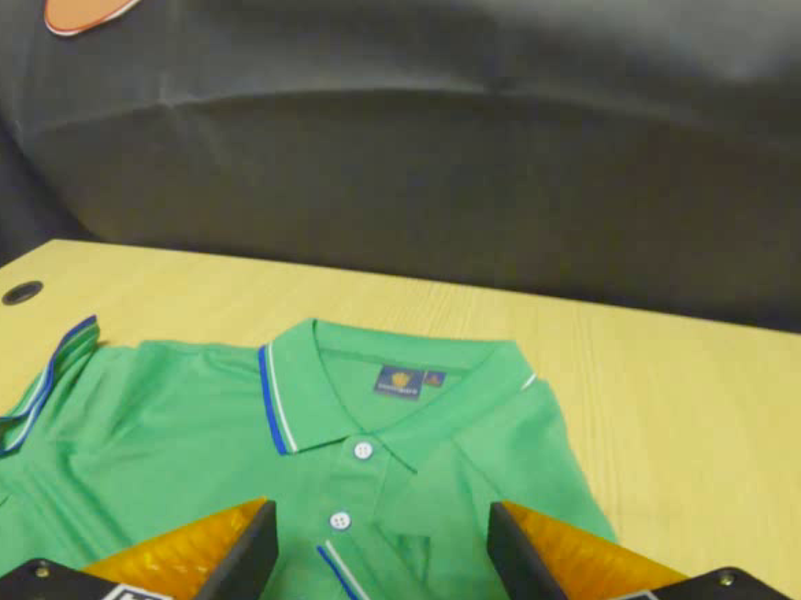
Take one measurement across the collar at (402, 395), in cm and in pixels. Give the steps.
Physical size ≈ 14.3 cm
Edges: (262, 383), (499, 404)
Apparent size = √((499 - 262)² + (404 - 383)²) = 238 px
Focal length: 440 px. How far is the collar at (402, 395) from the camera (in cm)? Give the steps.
Depth = focal length · physical size / apparent size = 440 · 14.3 / 238 = 26.4 cm
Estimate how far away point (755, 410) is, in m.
0.227
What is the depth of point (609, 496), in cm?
18.8
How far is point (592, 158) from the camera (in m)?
0.290
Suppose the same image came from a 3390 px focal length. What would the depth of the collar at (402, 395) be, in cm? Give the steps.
Depth = focal length · physical size / apparent size = 3390 · 14.3 / 238 = 203.7 cm
